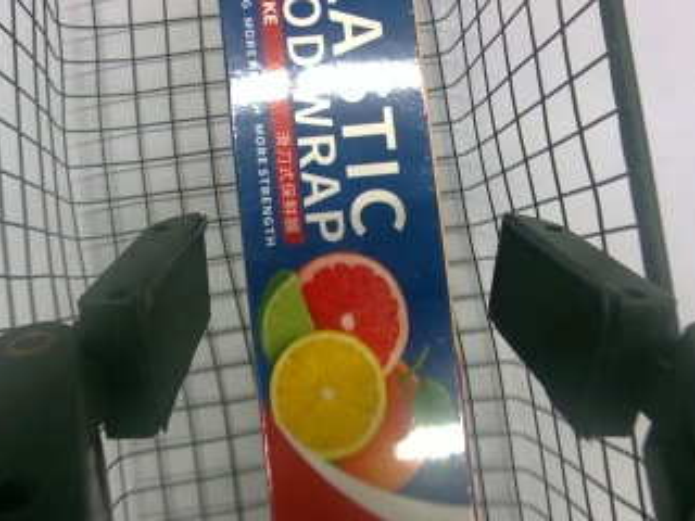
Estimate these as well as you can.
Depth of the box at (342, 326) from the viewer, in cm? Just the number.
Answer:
11.8
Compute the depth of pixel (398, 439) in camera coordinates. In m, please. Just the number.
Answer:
0.118
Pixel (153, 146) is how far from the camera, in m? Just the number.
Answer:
0.170
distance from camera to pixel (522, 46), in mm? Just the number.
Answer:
187
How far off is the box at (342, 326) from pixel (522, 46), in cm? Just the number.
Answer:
14.0
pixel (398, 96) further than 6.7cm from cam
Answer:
yep
